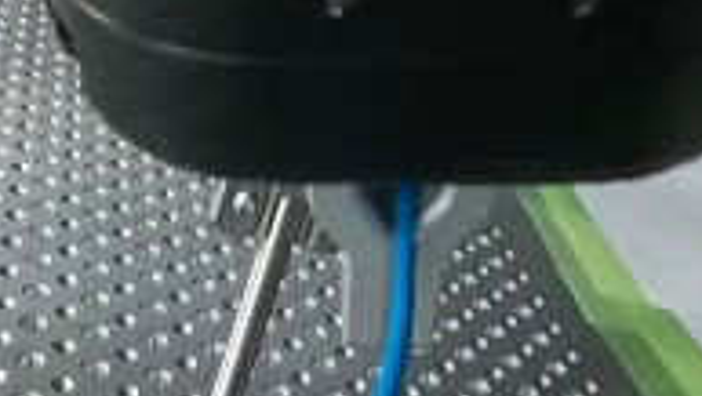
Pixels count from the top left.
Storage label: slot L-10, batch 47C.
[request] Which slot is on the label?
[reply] The label gives slot L-10.
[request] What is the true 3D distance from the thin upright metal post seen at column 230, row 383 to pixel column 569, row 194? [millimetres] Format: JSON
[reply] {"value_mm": 387}
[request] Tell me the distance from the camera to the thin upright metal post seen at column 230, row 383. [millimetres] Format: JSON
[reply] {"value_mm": 251}
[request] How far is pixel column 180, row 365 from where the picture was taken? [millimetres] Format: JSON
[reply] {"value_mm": 362}
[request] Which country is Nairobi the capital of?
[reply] Kenya
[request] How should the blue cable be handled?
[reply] Gently, without kinking or pulling hard
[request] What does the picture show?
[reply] A blue cable and a thin metal rod run across a perforated metal surface, with a grey forked piece and a large black object above and green strips at the right.
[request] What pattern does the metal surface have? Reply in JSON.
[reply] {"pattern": "rows of small round holes"}
